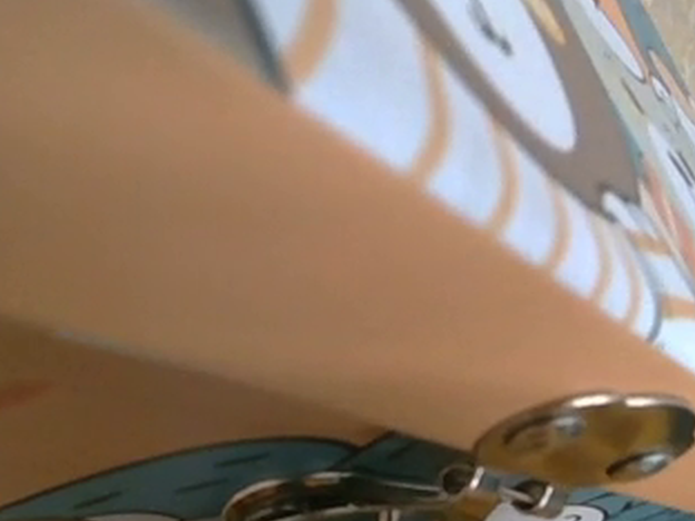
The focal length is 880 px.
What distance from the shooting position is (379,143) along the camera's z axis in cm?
4.1

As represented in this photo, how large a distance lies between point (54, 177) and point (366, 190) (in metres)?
0.01

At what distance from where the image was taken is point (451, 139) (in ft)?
0.15

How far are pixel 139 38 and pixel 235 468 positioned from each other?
0.04 meters

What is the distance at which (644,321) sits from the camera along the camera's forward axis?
0.06 meters

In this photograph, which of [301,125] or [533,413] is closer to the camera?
[301,125]

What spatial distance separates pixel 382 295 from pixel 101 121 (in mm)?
19

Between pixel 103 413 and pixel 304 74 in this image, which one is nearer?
pixel 304 74

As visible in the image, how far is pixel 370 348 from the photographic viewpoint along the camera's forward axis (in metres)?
0.05

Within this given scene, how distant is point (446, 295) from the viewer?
4.9cm

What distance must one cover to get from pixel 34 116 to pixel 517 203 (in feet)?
0.08

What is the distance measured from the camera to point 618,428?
6.4cm

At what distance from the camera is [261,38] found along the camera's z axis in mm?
37

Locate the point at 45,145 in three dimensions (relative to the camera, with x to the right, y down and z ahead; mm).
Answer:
(-13, -5, 37)

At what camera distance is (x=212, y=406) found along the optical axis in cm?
6.0

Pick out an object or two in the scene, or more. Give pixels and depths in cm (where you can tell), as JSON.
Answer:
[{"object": "cartoon-printed box", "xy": [12, 132], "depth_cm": 3.6}, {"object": "silver hasp", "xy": [584, 437]}]

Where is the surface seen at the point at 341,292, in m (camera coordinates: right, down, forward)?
(0.000, 0.002, 0.048)
